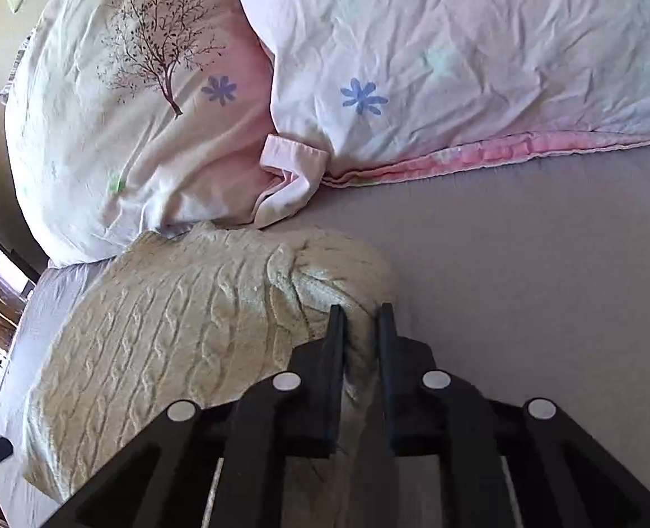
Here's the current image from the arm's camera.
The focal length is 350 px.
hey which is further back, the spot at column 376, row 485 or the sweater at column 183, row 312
sweater at column 183, row 312

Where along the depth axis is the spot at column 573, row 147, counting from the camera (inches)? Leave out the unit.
6.5

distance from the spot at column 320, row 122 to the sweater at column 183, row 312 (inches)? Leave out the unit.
5.4

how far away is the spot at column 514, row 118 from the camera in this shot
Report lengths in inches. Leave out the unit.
6.2

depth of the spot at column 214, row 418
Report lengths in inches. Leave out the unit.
3.0

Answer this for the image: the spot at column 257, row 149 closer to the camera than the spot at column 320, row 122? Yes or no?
no

